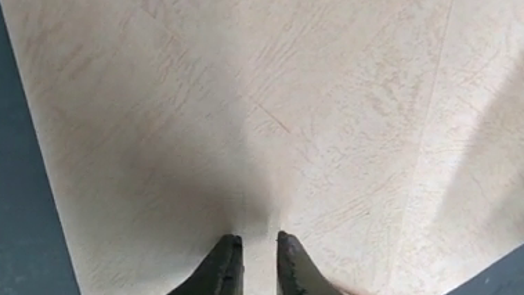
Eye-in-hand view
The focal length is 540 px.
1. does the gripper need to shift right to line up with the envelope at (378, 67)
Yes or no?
yes
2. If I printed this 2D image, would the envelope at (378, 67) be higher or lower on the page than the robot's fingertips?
higher
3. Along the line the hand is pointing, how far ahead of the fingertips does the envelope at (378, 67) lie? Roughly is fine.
4 cm
